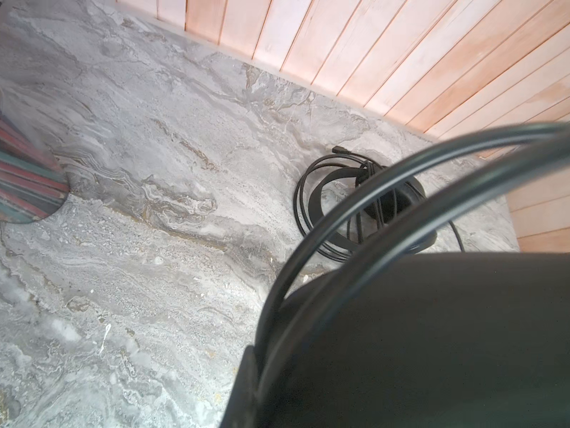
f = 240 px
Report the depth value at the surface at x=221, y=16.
0.439 m
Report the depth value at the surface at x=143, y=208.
0.307 m
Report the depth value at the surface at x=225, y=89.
0.428 m
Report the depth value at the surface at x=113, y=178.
0.302 m
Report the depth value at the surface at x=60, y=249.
0.254 m
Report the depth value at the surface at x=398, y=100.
0.604 m
